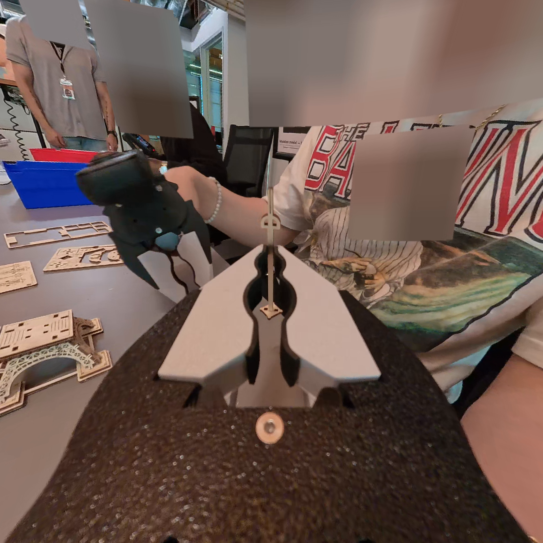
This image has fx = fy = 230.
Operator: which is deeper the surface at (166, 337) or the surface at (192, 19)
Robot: The surface at (192, 19).
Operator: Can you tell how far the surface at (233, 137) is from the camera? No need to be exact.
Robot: 132cm.
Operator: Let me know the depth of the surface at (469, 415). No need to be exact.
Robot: 22cm.
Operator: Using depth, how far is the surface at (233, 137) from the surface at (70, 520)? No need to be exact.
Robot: 153cm.
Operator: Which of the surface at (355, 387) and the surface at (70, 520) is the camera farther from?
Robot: The surface at (355, 387).
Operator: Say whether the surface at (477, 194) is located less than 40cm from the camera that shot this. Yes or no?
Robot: Yes.
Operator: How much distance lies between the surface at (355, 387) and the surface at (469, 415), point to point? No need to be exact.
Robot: 26cm.
